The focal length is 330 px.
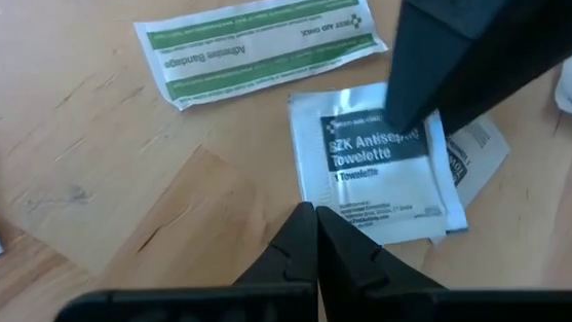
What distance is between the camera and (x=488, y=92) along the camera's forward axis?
0.103 metres

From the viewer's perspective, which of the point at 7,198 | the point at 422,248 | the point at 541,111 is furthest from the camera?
the point at 541,111

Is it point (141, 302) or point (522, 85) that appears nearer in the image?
point (141, 302)

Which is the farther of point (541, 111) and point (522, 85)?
point (541, 111)

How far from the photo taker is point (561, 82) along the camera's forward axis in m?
0.152

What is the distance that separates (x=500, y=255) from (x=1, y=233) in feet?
0.537

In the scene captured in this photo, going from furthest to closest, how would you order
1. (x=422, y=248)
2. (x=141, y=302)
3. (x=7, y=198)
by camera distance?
1. (x=422, y=248)
2. (x=7, y=198)
3. (x=141, y=302)

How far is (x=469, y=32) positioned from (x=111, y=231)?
109 mm

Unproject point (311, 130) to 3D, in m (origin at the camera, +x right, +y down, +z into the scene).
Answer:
(0.009, -0.011, 0.116)

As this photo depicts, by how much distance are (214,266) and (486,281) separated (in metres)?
0.098

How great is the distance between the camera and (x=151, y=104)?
0.355ft

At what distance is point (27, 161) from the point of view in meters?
0.096

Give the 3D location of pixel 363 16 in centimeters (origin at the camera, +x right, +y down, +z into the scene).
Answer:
(3.2, -5.9, 13.6)

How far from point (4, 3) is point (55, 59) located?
0.079 ft

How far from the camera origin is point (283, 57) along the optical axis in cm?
12.3

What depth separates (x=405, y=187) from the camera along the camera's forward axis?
10.9cm

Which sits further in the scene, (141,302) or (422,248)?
(422,248)

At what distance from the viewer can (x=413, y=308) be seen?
4.2 centimetres

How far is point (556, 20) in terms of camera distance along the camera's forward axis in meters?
0.090

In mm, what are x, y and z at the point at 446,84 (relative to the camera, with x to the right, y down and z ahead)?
(44, -21, 90)

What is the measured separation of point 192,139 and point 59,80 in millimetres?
45

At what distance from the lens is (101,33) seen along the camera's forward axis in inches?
4.32
